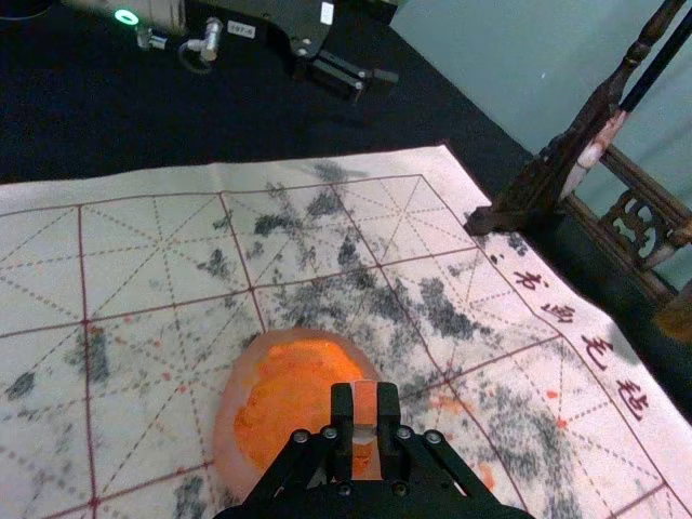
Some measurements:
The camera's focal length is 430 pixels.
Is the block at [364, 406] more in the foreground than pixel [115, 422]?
yes
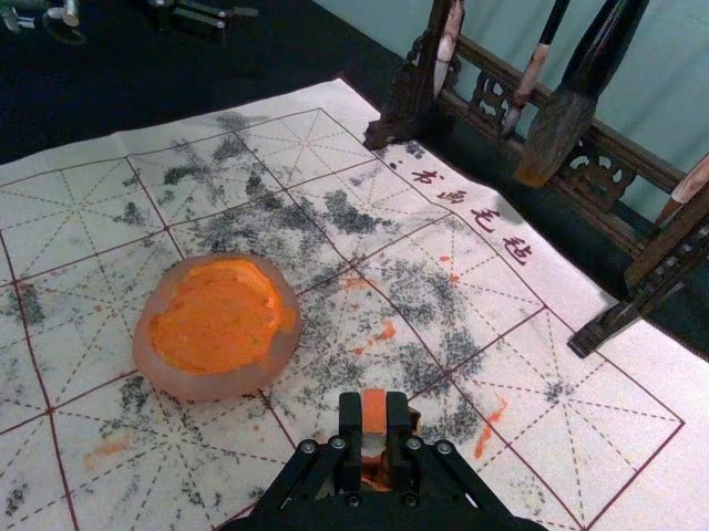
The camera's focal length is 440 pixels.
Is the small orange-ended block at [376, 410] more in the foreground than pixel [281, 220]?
yes
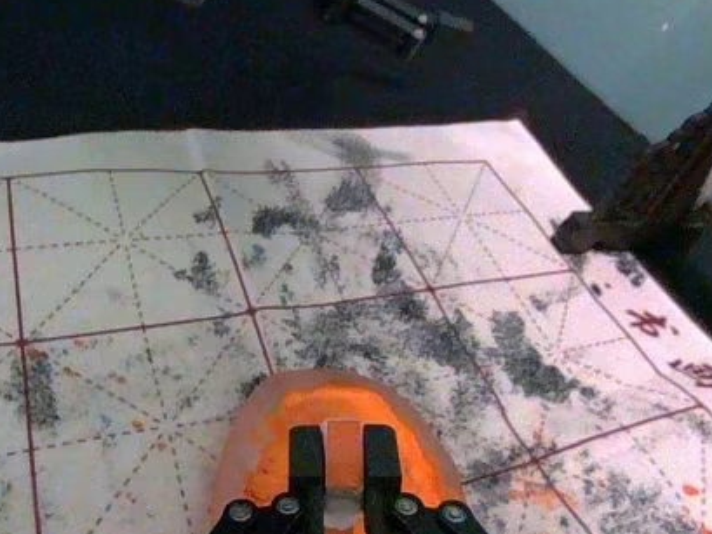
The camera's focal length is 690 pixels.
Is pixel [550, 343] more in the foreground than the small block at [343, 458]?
no
